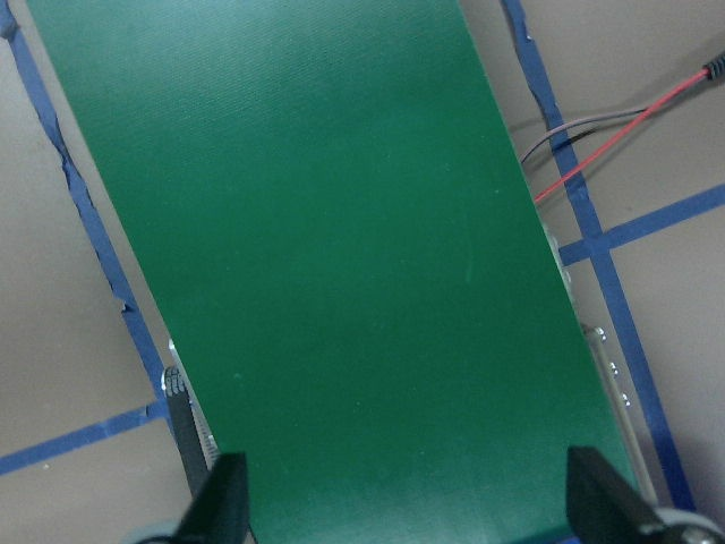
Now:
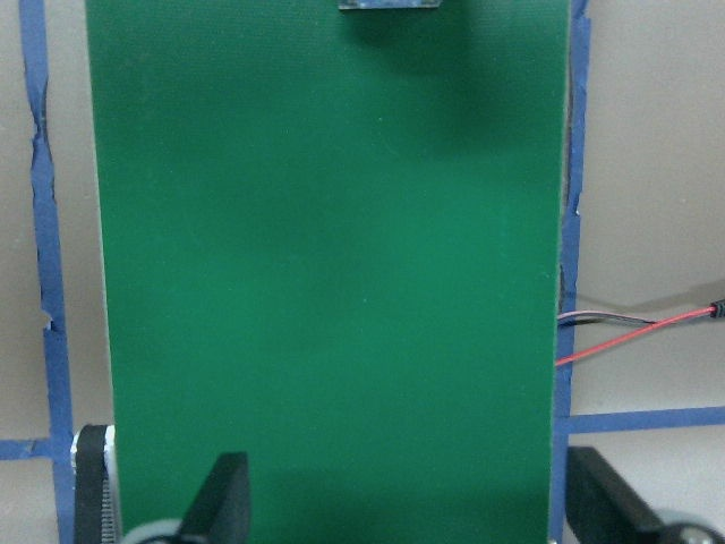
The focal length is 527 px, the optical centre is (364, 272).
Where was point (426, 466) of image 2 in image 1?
[433, 285]
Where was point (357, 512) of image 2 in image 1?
[388, 346]
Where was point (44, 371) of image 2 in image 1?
[134, 346]
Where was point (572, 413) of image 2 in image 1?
[604, 228]
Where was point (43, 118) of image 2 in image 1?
[63, 146]
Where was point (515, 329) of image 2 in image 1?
[464, 133]
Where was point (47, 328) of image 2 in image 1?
[123, 310]
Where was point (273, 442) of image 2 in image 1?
[294, 306]
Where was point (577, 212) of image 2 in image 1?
[528, 37]
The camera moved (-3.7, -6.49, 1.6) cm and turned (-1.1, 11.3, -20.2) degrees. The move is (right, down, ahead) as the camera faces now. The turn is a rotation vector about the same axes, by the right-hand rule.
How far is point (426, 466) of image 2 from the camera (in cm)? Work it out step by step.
In image 1: (433, 285)
Lens distortion: small
With the camera's turn undone = (433, 285) rotated by (1.1, -11.3, 20.2) degrees = (324, 280)
Disparity in y = 280 - 466 = -186 px
Pixels from centre = 280 - 272 = 8 px
Depth = (focal length * move down - pixels from centre * move ahead) / disparity = (527 * (-6.49) - 8 * 1.6) / (-186) = (-3420.23 - 12.8) / (-186) = -3433.03 / (-186) = 18.5 cm
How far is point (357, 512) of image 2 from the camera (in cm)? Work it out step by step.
In image 1: (388, 346)
Lens distortion: small
With the camera's turn undone = (388, 346) rotated by (1.1, -11.3, 20.2) degrees = (260, 322)
Disparity in y = 322 - 512 = -190 px
Pixels from centre = 322 - 272 = 50 px
Depth = (focal length * move down - pixels from centre * move ahead) / disparity = (527 * (-6.49) - 50 * 1.6) / (-190) = (-3420.23 - 80) / (-190) = -3500.23 / (-190) = 18.4 cm
